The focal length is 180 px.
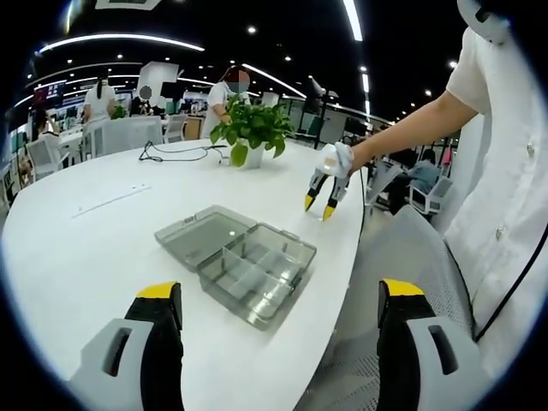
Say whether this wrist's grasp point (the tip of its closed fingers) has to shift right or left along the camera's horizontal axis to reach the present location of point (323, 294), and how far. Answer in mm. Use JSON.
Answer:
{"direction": "right", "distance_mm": 69}

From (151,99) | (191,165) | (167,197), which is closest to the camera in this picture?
(167,197)

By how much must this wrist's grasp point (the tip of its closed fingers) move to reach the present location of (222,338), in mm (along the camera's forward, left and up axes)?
(49, 70, -102)

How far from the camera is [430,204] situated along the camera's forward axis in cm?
168.8

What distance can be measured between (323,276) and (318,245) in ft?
0.305

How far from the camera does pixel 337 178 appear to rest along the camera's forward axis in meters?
0.411

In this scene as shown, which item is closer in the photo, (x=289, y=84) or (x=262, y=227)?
(x=262, y=227)

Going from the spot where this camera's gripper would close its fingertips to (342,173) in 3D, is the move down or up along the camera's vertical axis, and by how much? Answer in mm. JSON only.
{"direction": "up", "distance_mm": 125}

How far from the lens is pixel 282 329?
0.194 metres

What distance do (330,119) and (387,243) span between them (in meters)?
5.509

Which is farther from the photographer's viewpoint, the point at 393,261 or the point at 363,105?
the point at 363,105

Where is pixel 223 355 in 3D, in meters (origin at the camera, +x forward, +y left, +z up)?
(0.145, 0.062, -0.173)

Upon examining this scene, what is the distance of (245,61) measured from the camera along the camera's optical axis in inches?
148.43

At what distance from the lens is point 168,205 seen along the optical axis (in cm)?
38.3

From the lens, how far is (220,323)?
0.184m

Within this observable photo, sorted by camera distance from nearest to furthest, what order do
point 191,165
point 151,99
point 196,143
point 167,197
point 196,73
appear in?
point 167,197 < point 191,165 < point 196,143 < point 151,99 < point 196,73

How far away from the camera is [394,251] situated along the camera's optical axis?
276mm

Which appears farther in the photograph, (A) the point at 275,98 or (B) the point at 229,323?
(A) the point at 275,98

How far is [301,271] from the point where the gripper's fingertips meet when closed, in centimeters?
13.5

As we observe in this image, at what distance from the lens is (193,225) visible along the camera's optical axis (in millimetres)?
311

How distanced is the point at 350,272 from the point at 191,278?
283 mm

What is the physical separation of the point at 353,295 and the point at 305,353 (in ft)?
0.499

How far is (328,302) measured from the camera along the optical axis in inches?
9.63

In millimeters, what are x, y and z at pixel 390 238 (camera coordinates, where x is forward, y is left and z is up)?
(308, -227, -68)

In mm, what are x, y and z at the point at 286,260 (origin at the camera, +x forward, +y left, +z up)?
(315, -15, -101)

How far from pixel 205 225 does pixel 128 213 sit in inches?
8.39

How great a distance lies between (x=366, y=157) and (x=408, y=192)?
2.720m
